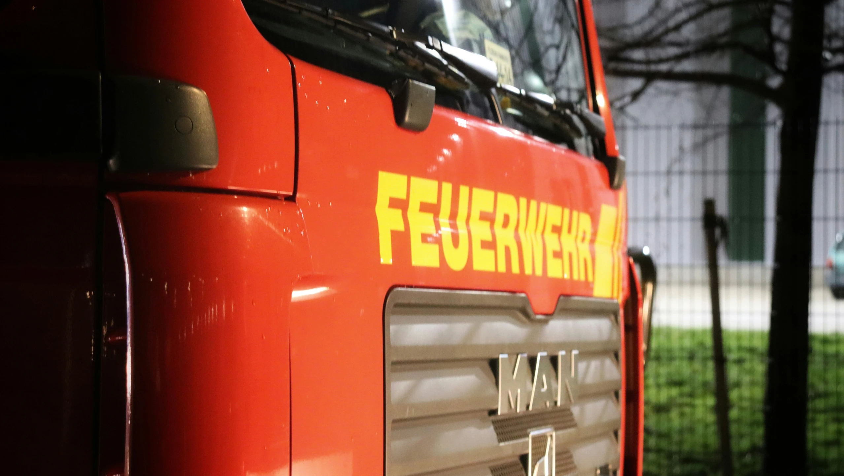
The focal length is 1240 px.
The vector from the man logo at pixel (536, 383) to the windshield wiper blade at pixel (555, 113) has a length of eighty-nine centimetres.
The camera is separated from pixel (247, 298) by two hundred seventy-six centimetres.
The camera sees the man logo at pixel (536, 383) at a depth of three hundred fifty-four centimetres.
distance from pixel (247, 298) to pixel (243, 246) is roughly twelve centimetres
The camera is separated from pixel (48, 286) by two hundred seventy-four centimetres.
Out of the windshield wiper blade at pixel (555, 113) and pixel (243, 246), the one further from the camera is the windshield wiper blade at pixel (555, 113).
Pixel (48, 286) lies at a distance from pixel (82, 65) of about forty-nine centimetres.
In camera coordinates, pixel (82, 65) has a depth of two hundred seventy-three centimetres.
